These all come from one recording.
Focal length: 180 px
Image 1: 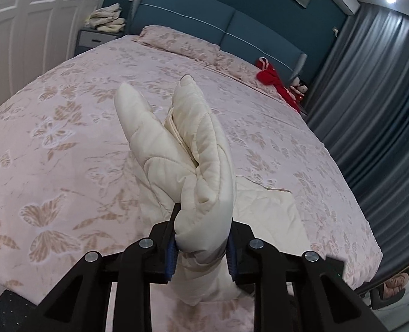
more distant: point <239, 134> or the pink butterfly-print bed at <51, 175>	point <239, 134>
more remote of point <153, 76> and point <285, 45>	point <285, 45>
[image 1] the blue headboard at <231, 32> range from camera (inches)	55
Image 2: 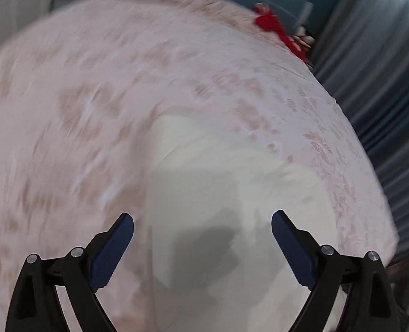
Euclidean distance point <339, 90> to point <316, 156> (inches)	55
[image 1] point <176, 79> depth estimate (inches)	31
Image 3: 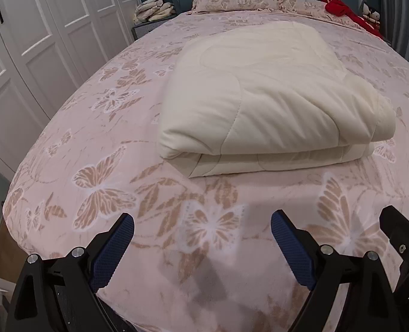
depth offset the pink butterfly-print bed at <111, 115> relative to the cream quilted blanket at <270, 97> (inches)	7
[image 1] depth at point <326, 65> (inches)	66
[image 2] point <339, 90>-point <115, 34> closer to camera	point <115, 34>
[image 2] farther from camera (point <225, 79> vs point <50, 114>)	point <225, 79>
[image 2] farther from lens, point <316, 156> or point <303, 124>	point <303, 124>
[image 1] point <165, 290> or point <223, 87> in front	point <165, 290>
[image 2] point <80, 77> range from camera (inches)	11
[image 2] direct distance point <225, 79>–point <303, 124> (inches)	10
